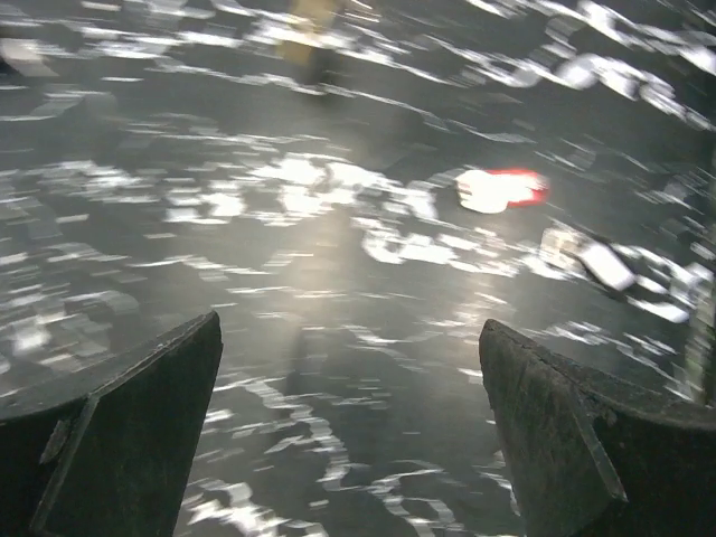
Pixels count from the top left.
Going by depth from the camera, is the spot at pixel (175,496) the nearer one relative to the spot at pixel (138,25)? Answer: yes
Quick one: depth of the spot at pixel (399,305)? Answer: 27.9 cm
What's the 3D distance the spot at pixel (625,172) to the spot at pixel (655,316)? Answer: 9.5 cm
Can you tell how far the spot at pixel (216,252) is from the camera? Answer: 28.4 cm
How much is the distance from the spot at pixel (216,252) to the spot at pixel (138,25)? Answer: 17.4 cm
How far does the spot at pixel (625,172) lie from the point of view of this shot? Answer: 28.9 cm
